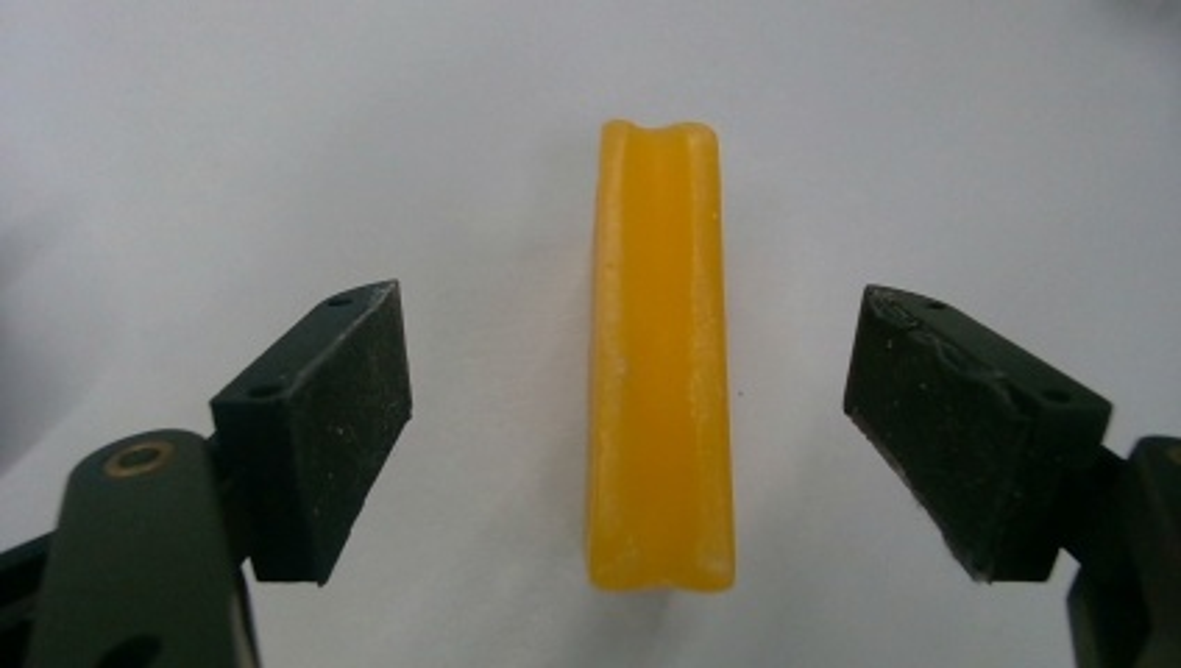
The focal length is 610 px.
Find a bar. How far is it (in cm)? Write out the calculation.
Position in the image: (661, 363)
Opposite edges: (660, 129), (660, 585)
Span in pixels = 585 - 129 = 456 px
True span: about 10.4 cm
Distance from the camera = focal length * true span / span in pixels = 610 * 10.4 / 456 = 13.9 cm
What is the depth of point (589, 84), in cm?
23.0
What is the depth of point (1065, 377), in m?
0.074
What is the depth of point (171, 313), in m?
0.204
